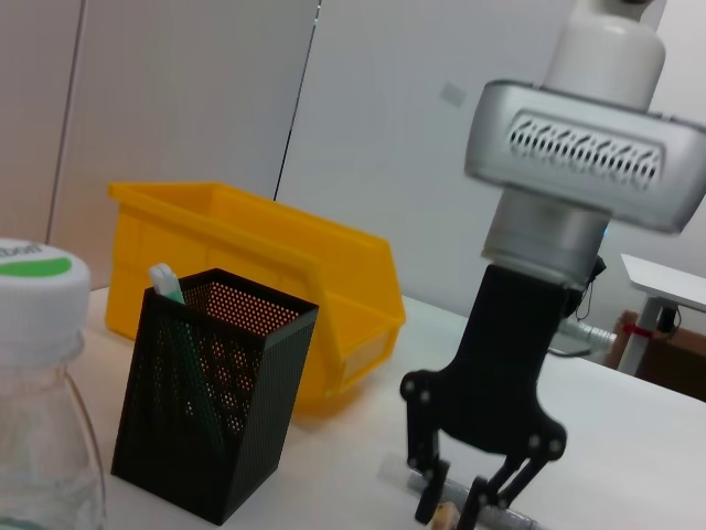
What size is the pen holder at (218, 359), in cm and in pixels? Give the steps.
Real span ≈ 13.1 cm
Opposite edges: (179, 506), (238, 276)
Span in the image = √((238 − 179)² + (506 − 276)²) = 237 px
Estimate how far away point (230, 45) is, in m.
0.731
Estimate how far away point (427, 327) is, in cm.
76.8
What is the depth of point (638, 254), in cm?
253.8
